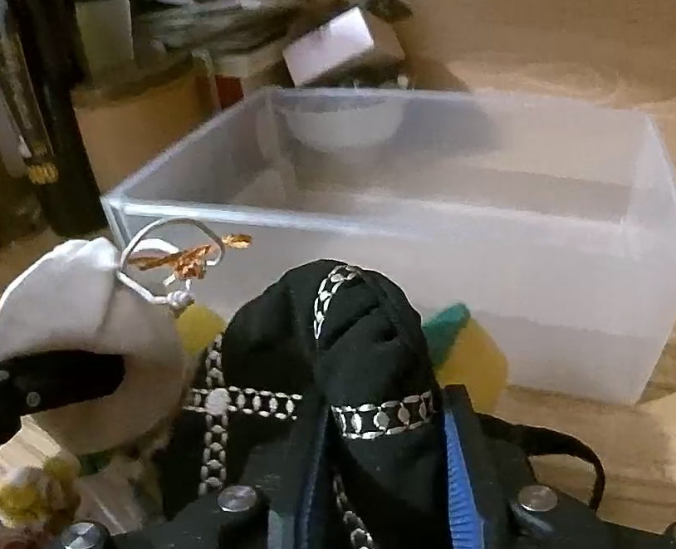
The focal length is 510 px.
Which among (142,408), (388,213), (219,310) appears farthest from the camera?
(388,213)

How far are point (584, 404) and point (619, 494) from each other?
4.4 cm

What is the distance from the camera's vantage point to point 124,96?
0.923 ft

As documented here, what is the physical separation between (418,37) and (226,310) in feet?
0.904

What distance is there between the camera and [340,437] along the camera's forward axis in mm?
114

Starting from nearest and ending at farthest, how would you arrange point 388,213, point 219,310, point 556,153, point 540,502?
point 540,502 → point 219,310 → point 556,153 → point 388,213

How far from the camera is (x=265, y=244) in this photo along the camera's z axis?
0.205 m

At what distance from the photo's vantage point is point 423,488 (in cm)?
10.6

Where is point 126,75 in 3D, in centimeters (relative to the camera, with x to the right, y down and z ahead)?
(-14.1, -13.0, 30.2)

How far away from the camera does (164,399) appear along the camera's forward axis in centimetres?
17.5

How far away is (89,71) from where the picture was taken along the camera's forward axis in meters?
0.331

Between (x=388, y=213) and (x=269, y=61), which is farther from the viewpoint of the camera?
(x=269, y=61)

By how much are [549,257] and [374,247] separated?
61 mm

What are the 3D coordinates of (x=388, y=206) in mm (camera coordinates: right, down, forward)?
(33, -45, 334)

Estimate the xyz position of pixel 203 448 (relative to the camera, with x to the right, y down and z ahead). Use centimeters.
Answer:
(-4.1, 5.2, 14.4)

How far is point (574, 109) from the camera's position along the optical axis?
0.834ft

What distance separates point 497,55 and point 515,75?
21mm

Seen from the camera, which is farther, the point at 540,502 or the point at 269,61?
the point at 269,61

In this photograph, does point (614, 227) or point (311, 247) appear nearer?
point (311, 247)

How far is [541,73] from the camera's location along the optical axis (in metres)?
0.355

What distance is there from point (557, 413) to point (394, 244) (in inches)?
3.80

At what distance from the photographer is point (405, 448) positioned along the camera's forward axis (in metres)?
0.108

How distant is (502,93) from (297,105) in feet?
0.558
